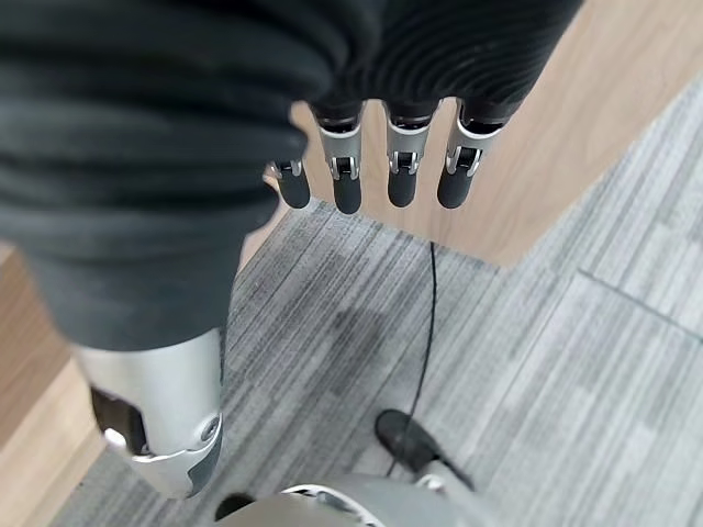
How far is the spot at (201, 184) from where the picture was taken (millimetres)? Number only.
53

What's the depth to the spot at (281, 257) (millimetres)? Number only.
681

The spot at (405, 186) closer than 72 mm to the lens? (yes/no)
no

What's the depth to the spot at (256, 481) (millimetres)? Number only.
585

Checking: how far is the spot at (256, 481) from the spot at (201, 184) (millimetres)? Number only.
650

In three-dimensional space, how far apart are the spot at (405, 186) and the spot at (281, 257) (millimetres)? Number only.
531

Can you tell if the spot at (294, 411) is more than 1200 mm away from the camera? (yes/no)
no

